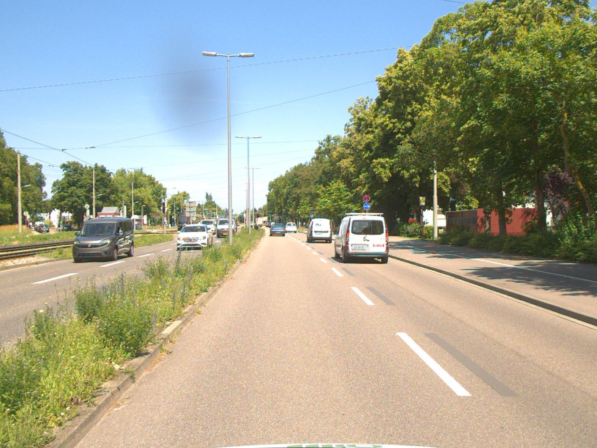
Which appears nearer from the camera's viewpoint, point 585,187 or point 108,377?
point 108,377

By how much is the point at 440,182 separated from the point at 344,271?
3669 centimetres

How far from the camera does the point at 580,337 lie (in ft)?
27.3

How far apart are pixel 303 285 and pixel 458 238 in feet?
69.5

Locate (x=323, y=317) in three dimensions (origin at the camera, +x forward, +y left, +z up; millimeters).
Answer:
(9801, -404, -1445)

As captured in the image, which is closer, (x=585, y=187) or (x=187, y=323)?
(x=187, y=323)

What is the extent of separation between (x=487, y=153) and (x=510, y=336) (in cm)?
2060

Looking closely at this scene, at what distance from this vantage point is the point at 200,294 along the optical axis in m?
11.9

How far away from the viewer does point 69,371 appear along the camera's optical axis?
5.34 m

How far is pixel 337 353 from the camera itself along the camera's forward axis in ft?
23.5

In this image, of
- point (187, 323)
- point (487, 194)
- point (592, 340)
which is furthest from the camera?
point (487, 194)

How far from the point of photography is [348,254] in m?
22.1

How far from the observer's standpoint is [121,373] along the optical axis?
5667 mm

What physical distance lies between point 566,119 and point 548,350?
61.1ft

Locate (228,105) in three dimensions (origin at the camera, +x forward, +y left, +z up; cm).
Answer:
(2724, 317, 512)

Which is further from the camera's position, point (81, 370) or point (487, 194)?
point (487, 194)

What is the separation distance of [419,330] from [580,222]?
46.1ft

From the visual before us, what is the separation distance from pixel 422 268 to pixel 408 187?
126 feet

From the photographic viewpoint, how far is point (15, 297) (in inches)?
529

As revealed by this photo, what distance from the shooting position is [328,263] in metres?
22.5

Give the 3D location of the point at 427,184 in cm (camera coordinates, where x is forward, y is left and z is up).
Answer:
(5691, -1221, 350)

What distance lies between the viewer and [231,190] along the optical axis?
27.3 metres

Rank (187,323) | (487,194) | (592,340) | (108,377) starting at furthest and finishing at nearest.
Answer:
(487,194), (187,323), (592,340), (108,377)
